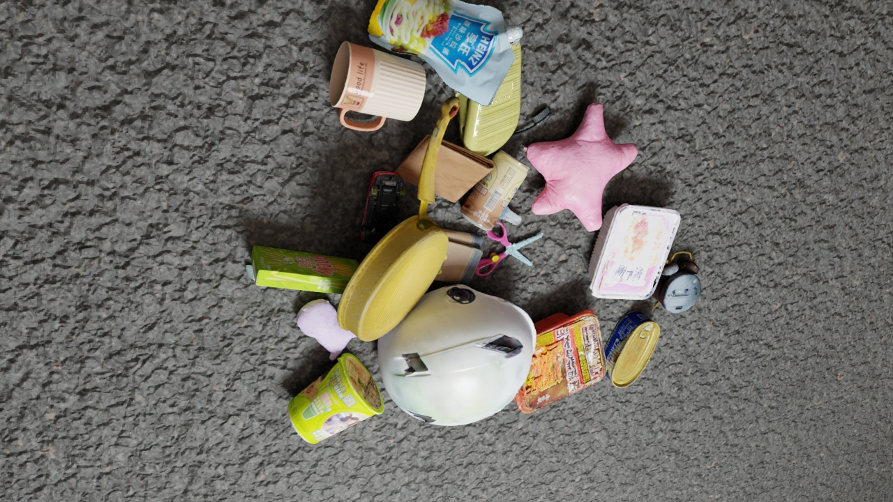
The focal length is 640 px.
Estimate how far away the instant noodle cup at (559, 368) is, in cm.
114.8
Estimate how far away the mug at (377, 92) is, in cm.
84.8
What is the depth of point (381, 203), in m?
0.914
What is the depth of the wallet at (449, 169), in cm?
92.8
